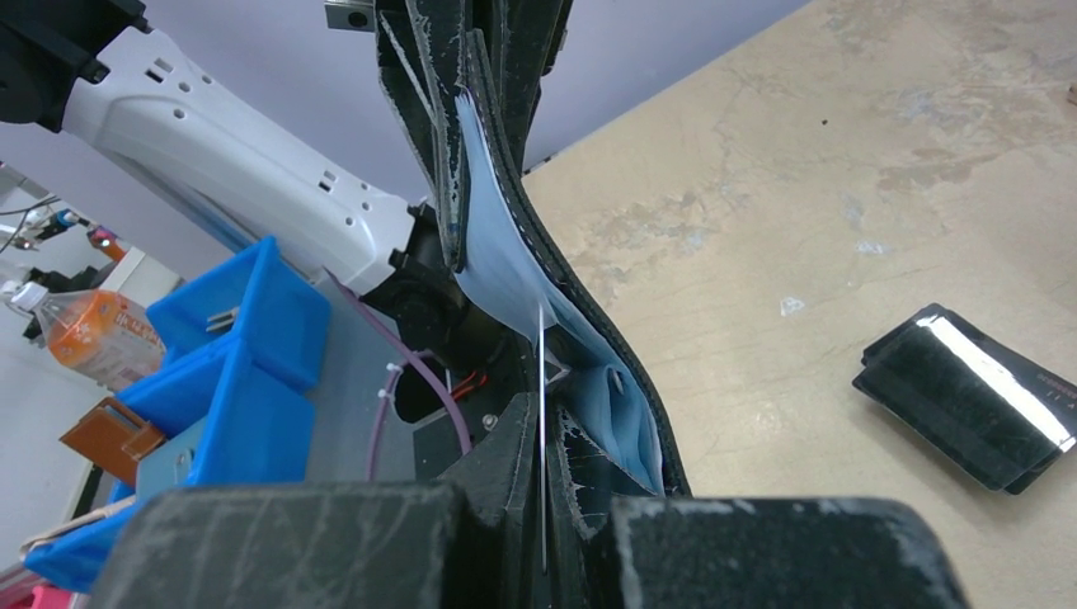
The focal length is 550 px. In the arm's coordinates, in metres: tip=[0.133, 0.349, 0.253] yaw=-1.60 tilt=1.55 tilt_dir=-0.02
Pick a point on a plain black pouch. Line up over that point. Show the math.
Plain black pouch: pixel (988, 406)
Going straight down, the gripper lands: below the image
Offset right in the image ≈ 0.150 m
Offset up in the image ≈ 0.072 m
Image right, in the arm's axes = (cos(yaw), sin(yaw)) = (cos(-1.60), sin(-1.60)) = (-0.029, -1.000)
Image up, in the arm's axes = (-sin(yaw), cos(yaw)) = (1.000, -0.029)
Move = offset right × image right + offset up × image up = 0.150 × (-0.029, -1.000) + 0.072 × (1.000, -0.029) = (0.068, -0.152) m
New position = tip + move = (0.133, 0.349) + (0.068, -0.152) = (0.201, 0.197) m
Length of the move = √(0.068² + (-0.152)²) = 0.167 m
Already lined up (within 0.02 m)? 0.167 ≥ 0.02, so no
